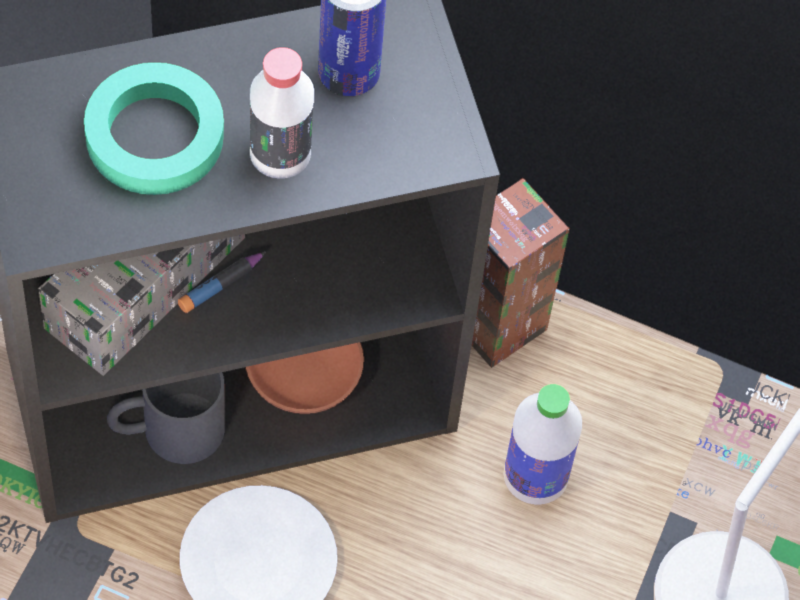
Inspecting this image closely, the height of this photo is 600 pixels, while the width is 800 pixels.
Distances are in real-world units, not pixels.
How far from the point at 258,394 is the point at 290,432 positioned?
0.173 ft

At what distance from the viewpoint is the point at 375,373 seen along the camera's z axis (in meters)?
2.645

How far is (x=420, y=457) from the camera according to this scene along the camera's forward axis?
261.6 cm

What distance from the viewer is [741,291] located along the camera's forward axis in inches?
125.73

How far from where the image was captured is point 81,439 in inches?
102.05

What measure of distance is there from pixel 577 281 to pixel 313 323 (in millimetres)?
991

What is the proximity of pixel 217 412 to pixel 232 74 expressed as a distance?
42.0cm

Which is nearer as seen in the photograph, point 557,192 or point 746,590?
point 746,590

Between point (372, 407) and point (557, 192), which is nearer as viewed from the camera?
point (372, 407)

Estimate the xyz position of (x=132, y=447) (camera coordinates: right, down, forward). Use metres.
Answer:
(-0.263, 0.145, 2.591)

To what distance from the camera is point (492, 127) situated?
10.261 ft

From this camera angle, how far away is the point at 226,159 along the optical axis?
7.201 feet

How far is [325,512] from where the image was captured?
2.582m

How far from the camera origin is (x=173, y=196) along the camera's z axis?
2.175 metres

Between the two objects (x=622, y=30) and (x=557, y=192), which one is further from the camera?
(x=557, y=192)

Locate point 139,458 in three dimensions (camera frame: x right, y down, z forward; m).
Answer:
(-0.256, 0.156, 2.586)

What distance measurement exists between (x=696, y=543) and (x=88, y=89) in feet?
2.533
